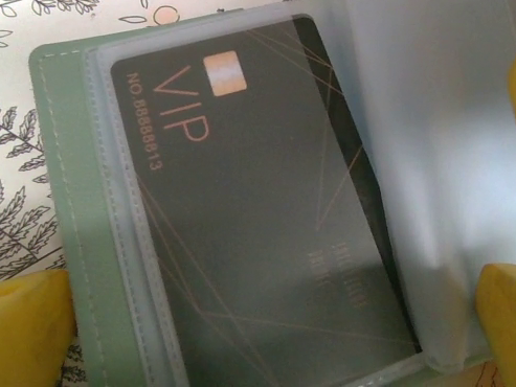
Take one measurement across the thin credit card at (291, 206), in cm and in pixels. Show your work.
Actual size ≈ 5.3 cm
Edges: (153, 240), (377, 186)
Apparent size = √((377 − 153)² + (240 − 186)²) = 230 px
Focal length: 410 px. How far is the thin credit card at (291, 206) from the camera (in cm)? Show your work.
Depth = focal length × actual size ÷ apparent size = 410 × 5.3 ÷ 230 = 9.4 cm
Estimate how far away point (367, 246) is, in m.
0.092
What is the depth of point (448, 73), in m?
0.100
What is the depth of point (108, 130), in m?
0.096
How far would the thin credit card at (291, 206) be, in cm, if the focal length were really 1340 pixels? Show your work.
Depth = focal length × actual size ÷ apparent size = 1340 × 5.3 ÷ 230 = 30.9 cm
